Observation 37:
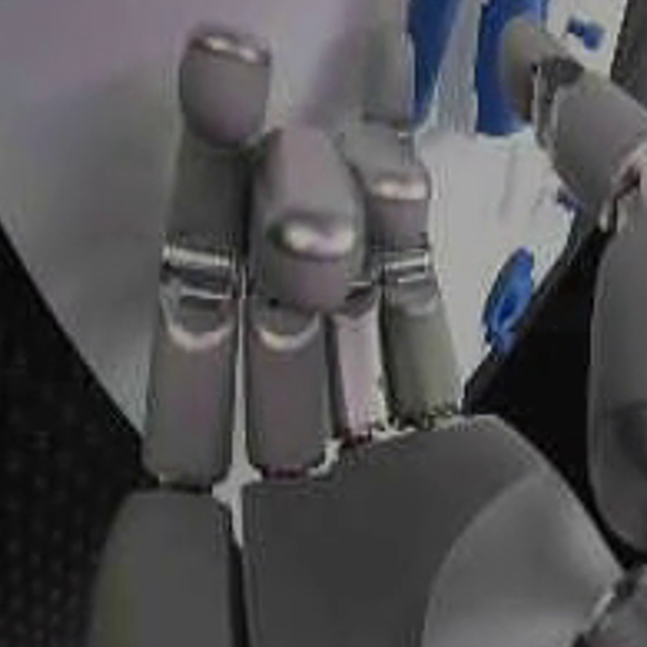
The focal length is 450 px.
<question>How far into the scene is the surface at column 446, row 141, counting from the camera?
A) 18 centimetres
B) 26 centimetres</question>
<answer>A) 18 centimetres</answer>
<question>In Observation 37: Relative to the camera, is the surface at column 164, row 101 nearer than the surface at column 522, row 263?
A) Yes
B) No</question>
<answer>A) Yes</answer>
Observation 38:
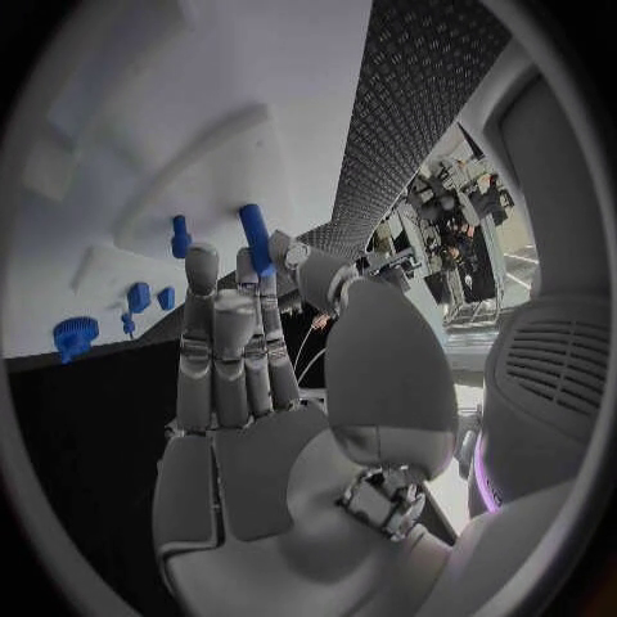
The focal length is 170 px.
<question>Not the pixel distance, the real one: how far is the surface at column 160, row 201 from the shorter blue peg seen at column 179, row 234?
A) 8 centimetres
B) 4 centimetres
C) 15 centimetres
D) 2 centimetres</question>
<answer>D) 2 centimetres</answer>
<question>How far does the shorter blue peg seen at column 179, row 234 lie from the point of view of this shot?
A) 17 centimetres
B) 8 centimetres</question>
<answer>B) 8 centimetres</answer>
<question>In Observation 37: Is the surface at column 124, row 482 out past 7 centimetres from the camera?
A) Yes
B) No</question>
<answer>A) Yes</answer>
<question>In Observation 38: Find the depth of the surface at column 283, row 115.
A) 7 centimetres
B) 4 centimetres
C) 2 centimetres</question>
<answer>A) 7 centimetres</answer>
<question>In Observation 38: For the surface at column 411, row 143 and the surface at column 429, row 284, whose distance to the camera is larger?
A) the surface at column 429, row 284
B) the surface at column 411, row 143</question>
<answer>A) the surface at column 429, row 284</answer>
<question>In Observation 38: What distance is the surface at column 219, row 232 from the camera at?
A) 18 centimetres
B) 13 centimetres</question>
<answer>B) 13 centimetres</answer>
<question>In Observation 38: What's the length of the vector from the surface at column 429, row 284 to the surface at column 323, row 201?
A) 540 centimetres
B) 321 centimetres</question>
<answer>B) 321 centimetres</answer>
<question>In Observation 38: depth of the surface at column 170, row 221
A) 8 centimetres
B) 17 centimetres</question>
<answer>A) 8 centimetres</answer>
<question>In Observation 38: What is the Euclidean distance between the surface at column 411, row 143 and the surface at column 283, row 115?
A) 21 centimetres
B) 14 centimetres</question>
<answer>B) 14 centimetres</answer>
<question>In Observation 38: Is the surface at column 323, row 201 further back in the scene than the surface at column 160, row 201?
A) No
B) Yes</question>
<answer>B) Yes</answer>
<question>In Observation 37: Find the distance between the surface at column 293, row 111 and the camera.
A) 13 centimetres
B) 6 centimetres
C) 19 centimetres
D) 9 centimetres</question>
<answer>A) 13 centimetres</answer>
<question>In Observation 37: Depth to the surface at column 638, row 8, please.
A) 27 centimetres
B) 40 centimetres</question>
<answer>A) 27 centimetres</answer>
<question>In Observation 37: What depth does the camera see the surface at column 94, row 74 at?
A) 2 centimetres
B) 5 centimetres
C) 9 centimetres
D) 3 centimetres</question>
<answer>C) 9 centimetres</answer>
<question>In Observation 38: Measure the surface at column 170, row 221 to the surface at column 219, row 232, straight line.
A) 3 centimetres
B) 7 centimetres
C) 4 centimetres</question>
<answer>C) 4 centimetres</answer>
